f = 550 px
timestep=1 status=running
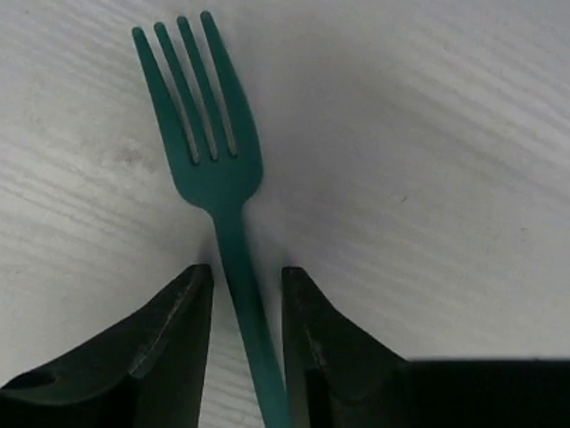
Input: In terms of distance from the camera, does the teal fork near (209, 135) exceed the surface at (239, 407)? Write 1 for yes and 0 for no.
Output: 0
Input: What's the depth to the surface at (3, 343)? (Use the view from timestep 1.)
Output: About 15 cm
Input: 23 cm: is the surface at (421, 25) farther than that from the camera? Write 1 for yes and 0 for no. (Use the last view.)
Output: 0
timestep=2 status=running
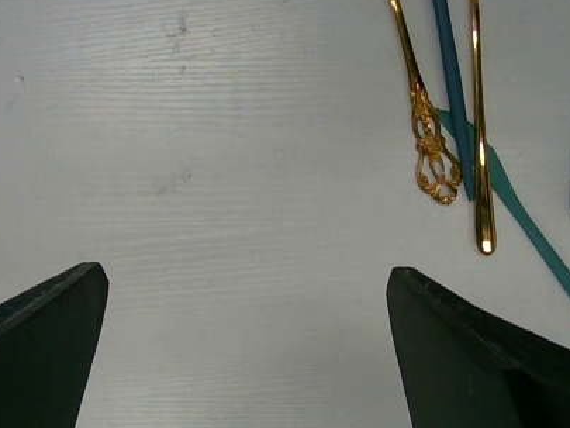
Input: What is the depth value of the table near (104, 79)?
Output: About 31 cm
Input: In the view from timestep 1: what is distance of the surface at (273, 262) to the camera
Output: About 15 cm
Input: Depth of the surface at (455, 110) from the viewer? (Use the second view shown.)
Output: About 31 cm
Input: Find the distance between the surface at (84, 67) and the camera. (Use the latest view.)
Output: About 30 cm
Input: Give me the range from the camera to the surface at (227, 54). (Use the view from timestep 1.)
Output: About 13 cm
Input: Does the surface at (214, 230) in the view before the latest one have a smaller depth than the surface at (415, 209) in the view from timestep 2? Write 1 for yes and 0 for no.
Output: 1
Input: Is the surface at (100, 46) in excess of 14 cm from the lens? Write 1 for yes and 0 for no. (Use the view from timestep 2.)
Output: 1
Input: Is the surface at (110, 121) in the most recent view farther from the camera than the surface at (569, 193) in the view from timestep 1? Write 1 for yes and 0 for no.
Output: 1
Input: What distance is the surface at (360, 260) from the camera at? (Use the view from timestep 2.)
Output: About 31 cm
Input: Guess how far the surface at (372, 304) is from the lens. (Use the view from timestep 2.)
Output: About 32 cm
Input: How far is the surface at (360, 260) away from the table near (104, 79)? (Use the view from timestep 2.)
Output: About 18 cm
